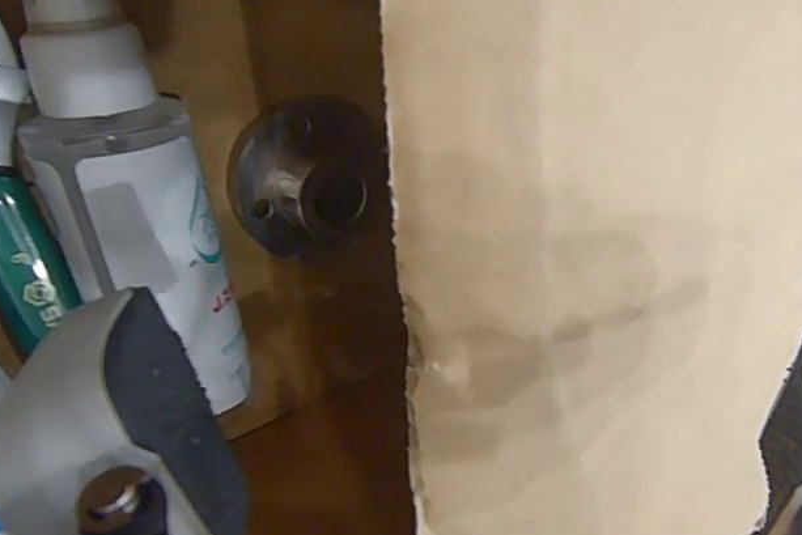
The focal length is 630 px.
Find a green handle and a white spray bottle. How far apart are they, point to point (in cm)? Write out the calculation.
Green handle: at (11, 247), depth ≈ 15.4 cm
White spray bottle: at (110, 157), depth ≈ 14.6 cm
Difference across the image ≈ 3.8 cm
Depth difference = 15.4 − 14.6 = 0.8 cm
Distance = √(difference across the image² + depth difference²) = √(3.8² + 0.8²) = 3.9 cm
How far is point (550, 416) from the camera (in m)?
0.134
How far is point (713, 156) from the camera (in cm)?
12.0
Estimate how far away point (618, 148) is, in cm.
11.0
